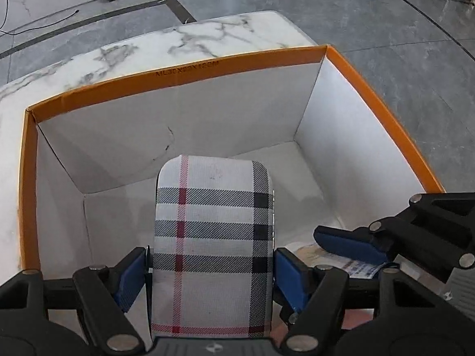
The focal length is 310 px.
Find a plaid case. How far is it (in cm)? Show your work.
Location: (213, 247)
Edge pixels: (153, 246), (272, 249)
Apparent size = sqrt((272 - 153)**2 + (249 - 246)**2) = 119 px
Physical size ~ 5.4 cm
Depth = focal length * physical size / apparent size = 310 * 5.4 / 119 = 14.1 cm
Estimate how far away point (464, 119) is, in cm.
91.5
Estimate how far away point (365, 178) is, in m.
0.199
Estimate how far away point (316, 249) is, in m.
0.180
